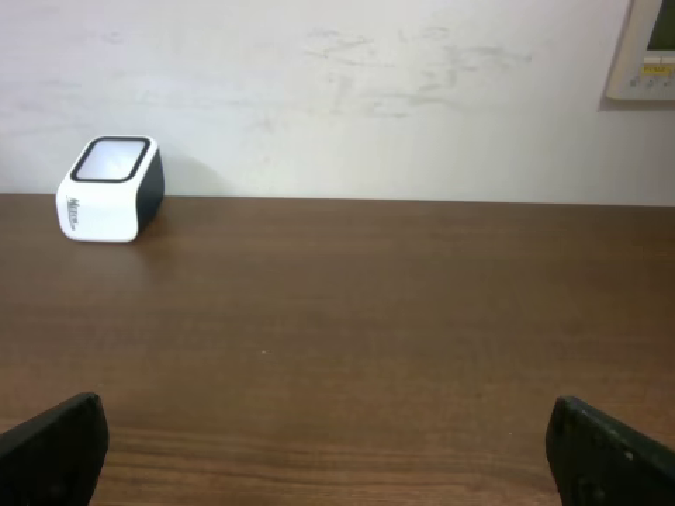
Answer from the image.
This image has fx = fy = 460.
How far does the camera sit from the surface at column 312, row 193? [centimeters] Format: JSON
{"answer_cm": 64.3}
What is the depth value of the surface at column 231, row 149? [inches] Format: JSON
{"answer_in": 24.1}
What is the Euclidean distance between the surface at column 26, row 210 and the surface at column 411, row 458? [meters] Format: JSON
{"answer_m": 0.577}
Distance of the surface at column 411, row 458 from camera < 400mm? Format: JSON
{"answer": true}
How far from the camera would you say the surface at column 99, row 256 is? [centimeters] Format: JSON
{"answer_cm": 48.5}
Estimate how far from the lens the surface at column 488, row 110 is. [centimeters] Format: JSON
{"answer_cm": 58.6}
